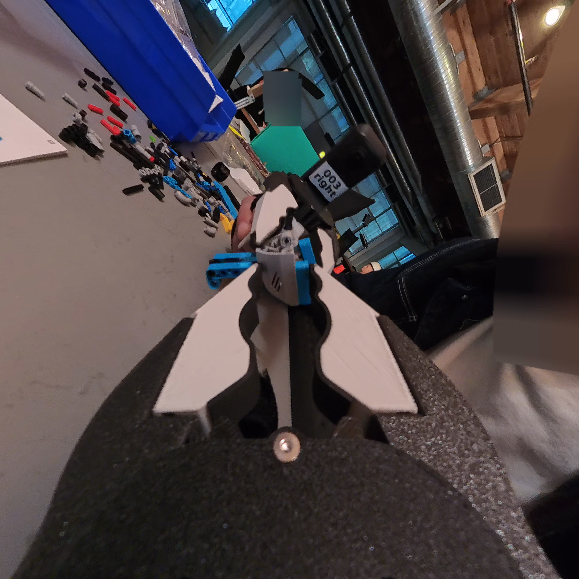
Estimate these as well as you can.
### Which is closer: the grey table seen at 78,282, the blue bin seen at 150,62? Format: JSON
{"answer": "grey table"}

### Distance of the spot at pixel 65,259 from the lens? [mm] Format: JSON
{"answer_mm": 144}

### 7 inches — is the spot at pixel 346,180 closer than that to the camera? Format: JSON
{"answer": false}

